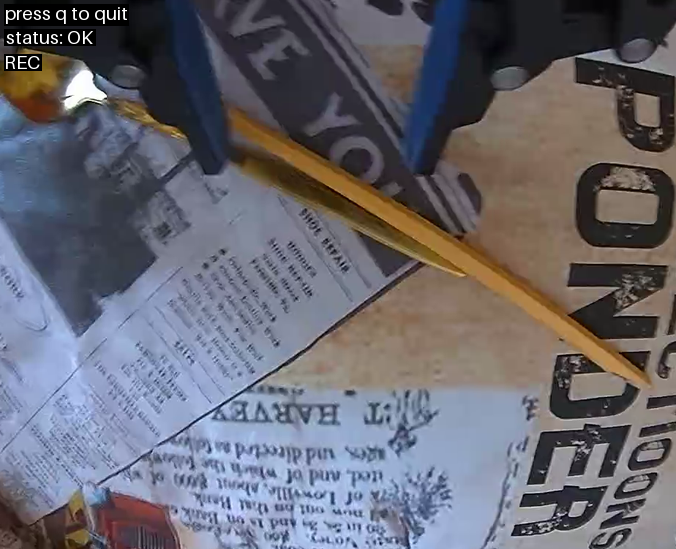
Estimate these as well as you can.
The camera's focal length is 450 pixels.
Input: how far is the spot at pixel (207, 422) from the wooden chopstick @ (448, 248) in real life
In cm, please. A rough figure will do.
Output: about 11 cm
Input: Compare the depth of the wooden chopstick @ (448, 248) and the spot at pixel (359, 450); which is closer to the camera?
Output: the wooden chopstick @ (448, 248)
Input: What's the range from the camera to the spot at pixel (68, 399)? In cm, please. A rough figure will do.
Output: about 17 cm
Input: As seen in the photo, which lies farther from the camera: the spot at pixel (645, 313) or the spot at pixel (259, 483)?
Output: the spot at pixel (259, 483)
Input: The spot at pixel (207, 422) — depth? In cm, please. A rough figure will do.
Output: about 16 cm
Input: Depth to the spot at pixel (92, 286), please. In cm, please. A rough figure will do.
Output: about 15 cm
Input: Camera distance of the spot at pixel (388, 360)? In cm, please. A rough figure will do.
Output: about 15 cm
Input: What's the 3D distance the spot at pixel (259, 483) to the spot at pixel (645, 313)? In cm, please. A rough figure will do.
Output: about 16 cm
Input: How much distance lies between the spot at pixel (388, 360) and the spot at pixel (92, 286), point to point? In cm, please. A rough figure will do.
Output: about 11 cm
